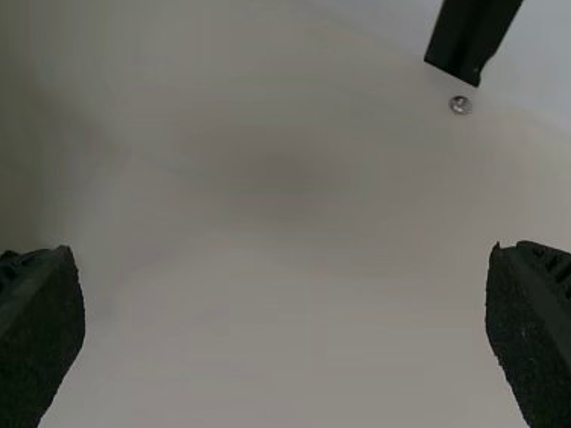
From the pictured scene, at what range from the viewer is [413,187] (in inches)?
13.81

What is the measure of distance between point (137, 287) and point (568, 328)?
0.887ft

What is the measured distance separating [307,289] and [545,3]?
19.7 centimetres

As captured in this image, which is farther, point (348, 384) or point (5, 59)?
point (5, 59)

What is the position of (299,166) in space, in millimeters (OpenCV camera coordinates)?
(9, -28, 356)

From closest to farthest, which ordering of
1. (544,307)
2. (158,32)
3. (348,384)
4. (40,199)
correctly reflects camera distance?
(544,307) → (348,384) → (40,199) → (158,32)

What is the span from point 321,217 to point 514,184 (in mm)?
120

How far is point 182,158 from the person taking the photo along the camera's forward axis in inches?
14.03

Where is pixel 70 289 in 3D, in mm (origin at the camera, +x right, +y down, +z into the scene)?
(-40, 14, 114)

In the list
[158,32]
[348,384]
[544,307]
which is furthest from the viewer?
[158,32]

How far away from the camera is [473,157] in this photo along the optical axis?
35.9cm

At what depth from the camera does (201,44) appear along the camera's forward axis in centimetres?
38.9

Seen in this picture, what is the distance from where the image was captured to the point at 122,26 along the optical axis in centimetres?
39.4

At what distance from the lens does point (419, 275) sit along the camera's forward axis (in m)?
0.329

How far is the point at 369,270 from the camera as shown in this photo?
33.0 cm

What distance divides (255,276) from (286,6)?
0.622 feet

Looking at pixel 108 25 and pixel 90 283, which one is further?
pixel 108 25

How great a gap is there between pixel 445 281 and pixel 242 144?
5.64 inches

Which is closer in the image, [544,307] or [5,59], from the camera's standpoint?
[544,307]

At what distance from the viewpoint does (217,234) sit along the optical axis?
13.30 inches

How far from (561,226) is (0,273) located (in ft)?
1.044

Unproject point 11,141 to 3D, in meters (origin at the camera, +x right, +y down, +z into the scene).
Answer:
(-0.159, -0.042, 0.359)

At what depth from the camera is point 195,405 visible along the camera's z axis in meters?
0.301
